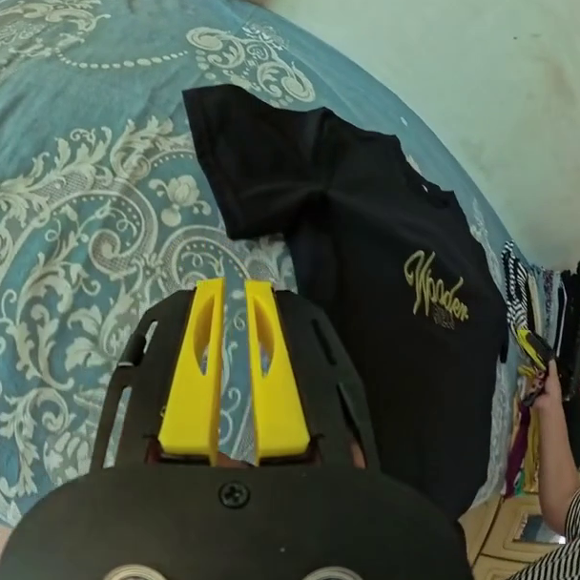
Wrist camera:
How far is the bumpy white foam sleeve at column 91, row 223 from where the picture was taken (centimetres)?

no bumpy white foam sleeve visible

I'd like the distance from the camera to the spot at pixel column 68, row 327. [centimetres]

15.3

